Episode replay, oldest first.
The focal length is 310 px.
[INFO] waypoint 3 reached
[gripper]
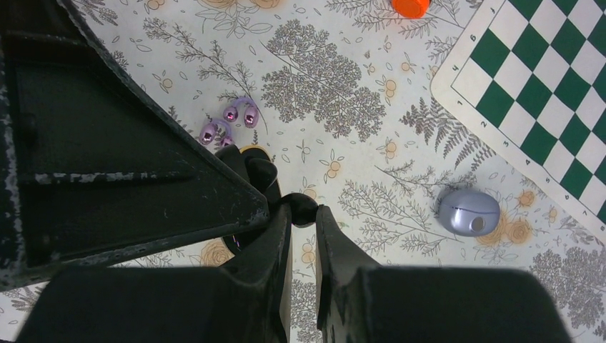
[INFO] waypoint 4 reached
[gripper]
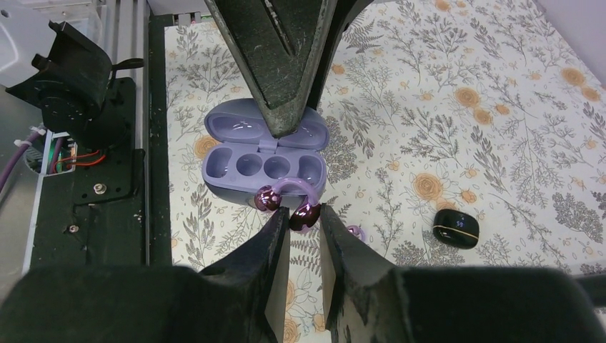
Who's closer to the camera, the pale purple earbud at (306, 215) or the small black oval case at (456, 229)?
the pale purple earbud
